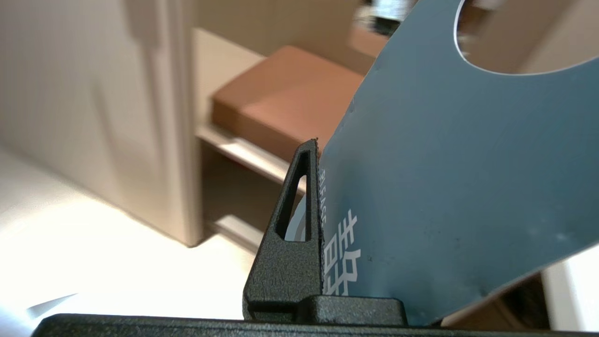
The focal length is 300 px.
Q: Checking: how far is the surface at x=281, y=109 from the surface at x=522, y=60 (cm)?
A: approx. 63.3 centimeters
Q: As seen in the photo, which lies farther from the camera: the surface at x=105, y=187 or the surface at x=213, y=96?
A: the surface at x=105, y=187
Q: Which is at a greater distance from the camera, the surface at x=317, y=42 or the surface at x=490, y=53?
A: the surface at x=317, y=42
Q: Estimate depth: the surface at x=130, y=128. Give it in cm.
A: approx. 71.3 centimeters
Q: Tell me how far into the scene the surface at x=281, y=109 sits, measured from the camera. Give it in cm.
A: approx. 76.4 centimeters
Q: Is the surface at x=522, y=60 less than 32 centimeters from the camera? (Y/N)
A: N
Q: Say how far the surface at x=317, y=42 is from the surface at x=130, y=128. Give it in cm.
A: approx. 63.3 centimeters
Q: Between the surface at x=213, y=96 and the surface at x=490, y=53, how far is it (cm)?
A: approx. 73.5 centimeters
